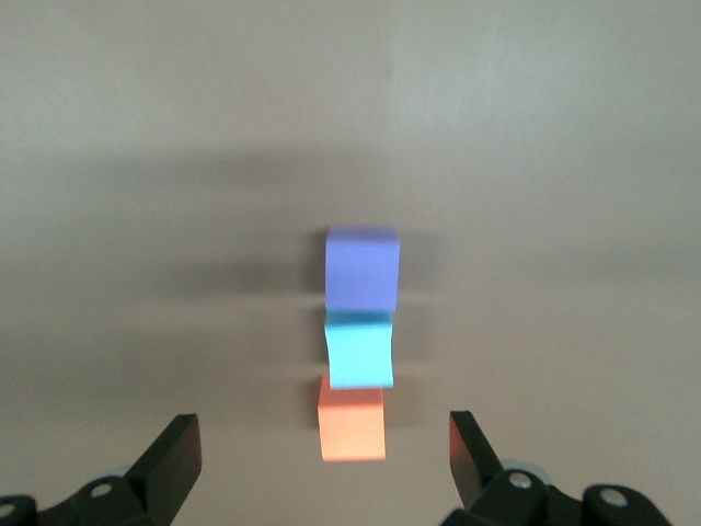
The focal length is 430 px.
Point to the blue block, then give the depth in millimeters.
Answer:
(358, 350), 376 millimeters

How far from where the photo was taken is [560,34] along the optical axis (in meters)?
0.348

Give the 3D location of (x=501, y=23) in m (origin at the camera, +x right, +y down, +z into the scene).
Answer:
(0.122, -0.198, 0.346)

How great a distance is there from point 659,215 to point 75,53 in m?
0.543

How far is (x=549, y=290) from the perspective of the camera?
1.378ft

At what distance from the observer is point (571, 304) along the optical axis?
424 millimetres

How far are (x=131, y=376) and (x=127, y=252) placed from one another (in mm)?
142

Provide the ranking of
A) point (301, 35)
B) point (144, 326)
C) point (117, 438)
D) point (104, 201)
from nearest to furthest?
point (301, 35) → point (104, 201) → point (144, 326) → point (117, 438)

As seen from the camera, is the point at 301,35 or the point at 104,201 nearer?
the point at 301,35

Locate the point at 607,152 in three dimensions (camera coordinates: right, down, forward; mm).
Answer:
(228, -100, 377)

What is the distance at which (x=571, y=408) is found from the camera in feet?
1.519

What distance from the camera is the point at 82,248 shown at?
1.355 feet

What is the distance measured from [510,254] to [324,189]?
18.9cm

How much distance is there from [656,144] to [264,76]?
351 millimetres

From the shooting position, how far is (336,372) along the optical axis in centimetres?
38.2

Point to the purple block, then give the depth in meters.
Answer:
[363, 270], 0.353 meters

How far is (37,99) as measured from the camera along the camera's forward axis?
37.0 centimetres

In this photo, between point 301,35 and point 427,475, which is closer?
point 301,35

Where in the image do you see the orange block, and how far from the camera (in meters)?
[352,431], 0.404 meters

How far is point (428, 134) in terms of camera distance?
0.375m
